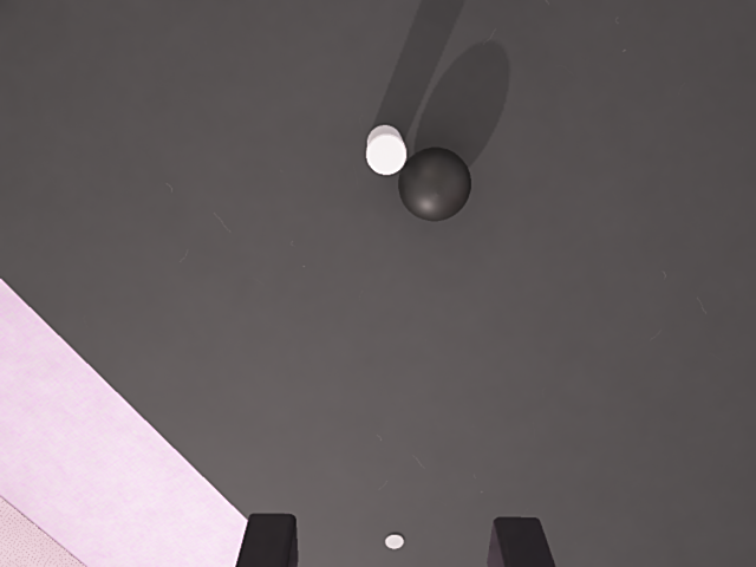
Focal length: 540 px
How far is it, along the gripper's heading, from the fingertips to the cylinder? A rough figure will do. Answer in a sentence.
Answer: In the pointing direction, the distance still to close between the jaws and the cylinder is 296mm.
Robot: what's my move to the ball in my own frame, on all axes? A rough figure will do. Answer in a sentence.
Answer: The gripper-frame move from the fingertips to the ball is 39mm right, 7mm up and 302mm forward.
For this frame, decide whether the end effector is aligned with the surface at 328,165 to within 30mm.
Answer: No.
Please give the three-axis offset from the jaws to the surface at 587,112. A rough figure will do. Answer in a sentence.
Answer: The displacement from the fingertips to the surface at 587,112 in the end-effector frame is 164mm right, 50mm up and 361mm forward.
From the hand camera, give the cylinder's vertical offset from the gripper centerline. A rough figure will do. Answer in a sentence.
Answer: In end-effector coordinates, the vertical delta from the gripper's pointing axis to the cylinder is 32mm up.
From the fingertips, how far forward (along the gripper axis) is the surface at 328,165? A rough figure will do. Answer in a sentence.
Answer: In the gripper's forward direction, the gap from the tips to the surface at 328,165 measures 358mm.
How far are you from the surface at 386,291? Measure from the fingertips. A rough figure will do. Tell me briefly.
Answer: Straight-line range from the fingertips to the surface at 386,291: 368mm.
